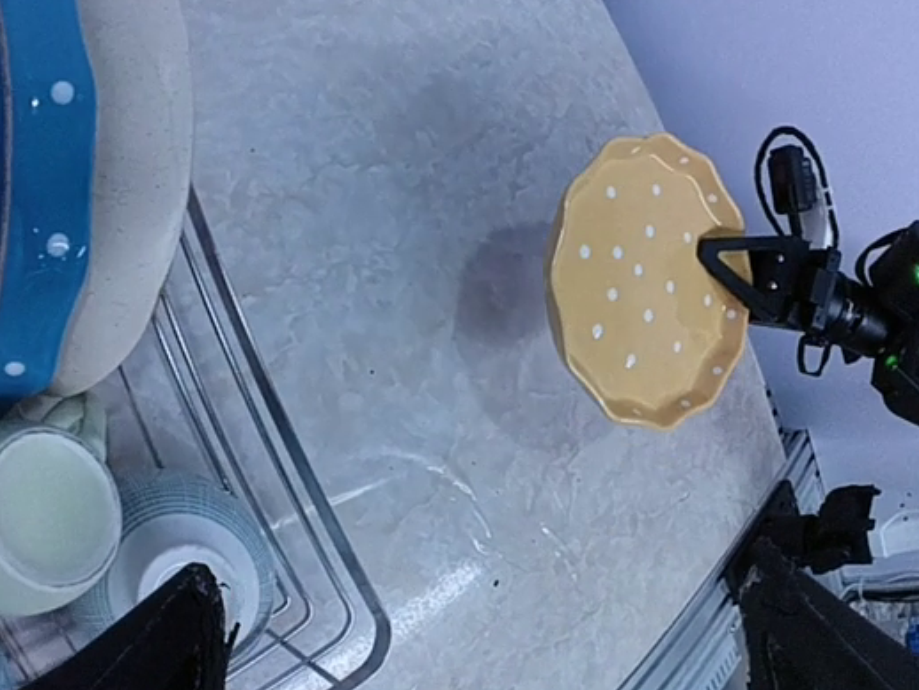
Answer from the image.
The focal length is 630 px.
sideways and up-down fingertip shift to the blue plate at (4, 75):
left: 13.9 centimetres, up: 8.1 centimetres
the rack at (194, 403) along-axis offset from the jaw tips:
20.4 centimetres
the small white cup forward separation from the jaw tips along the gripper's axis:
4.8 centimetres
gripper lateral delta to the small white cup:
left: 15.0 centimetres
